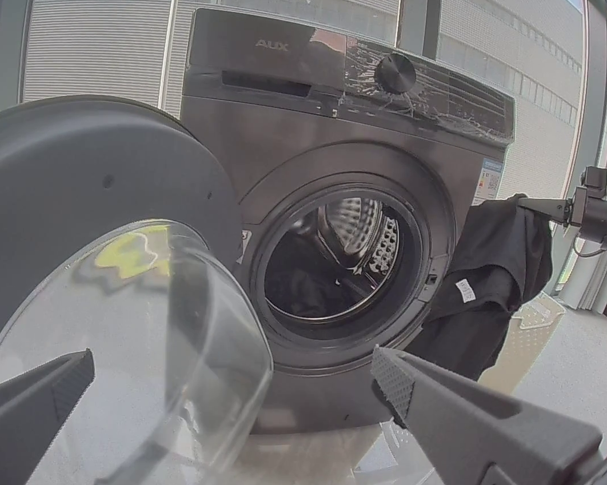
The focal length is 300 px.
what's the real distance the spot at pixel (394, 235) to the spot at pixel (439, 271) 11.4 cm
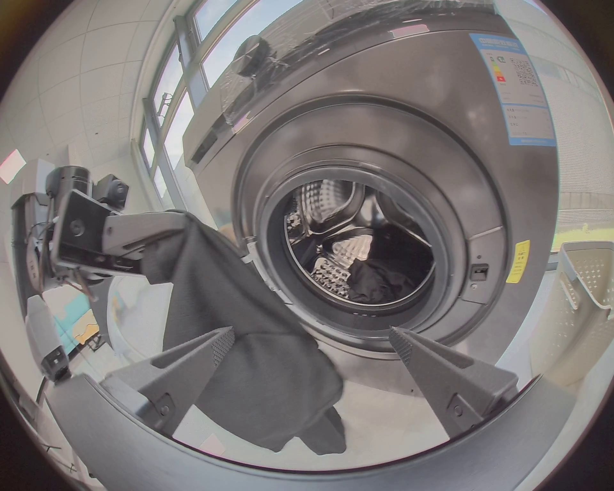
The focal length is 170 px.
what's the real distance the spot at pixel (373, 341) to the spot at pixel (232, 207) 38.9 cm
